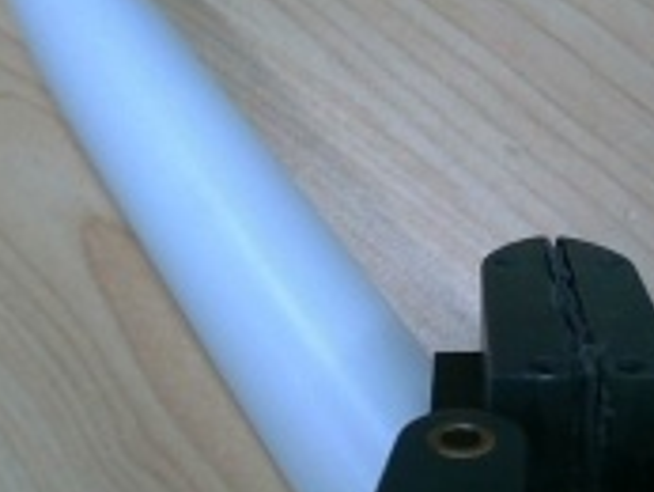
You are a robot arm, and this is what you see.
[request] Say the depth of the wand at pixel (194, 206).
[reply] Around 0.139 meters
[request] Quick one: the surface at (77, 85) or the surface at (73, 459), which is farther out from the camera?
[reply] The surface at (77, 85)
[request] depth of the surface at (103, 346)
[reply] Around 0.144 meters
[request] How far off is the surface at (134, 331) from whoever took this picture?
[reply] Around 0.144 meters
[request] Give the 3D distance separating the wand at pixel (194, 206) and the surface at (187, 259).
[reply] Around 0.009 meters
[request] How far does the camera sit from the surface at (485, 104)?
[reply] Around 0.147 meters
[request] Where along the depth axis is the surface at (187, 259), counting from the camera?
[reply] Around 0.137 meters
[request] Range to the surface at (606, 32)?
[reply] Around 0.147 meters
